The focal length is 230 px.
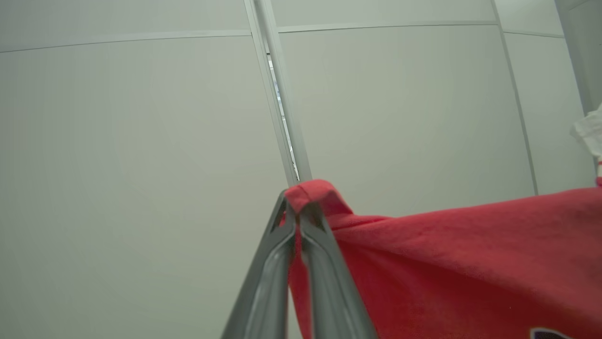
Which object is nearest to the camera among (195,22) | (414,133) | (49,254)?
(49,254)

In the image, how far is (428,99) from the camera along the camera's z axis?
0.869m

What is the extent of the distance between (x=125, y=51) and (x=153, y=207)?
1.270 feet

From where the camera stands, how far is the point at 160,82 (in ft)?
1.917

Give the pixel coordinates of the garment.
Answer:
[449, 255]

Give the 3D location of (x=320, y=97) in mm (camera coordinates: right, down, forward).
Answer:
(58, -219, 720)

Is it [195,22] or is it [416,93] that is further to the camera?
[416,93]

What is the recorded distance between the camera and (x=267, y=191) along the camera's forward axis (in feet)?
2.141

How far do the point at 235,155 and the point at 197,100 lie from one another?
0.559 feet

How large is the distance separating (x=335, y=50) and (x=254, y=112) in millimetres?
336

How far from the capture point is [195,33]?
2.044ft

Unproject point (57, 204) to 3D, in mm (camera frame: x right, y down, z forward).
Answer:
(-531, 77, 483)

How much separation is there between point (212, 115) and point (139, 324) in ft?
1.752

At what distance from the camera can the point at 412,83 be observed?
2.788ft

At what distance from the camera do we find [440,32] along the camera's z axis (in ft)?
3.028

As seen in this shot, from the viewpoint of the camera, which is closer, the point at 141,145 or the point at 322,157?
the point at 141,145

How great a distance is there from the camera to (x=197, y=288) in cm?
56.4

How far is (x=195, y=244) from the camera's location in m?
0.574
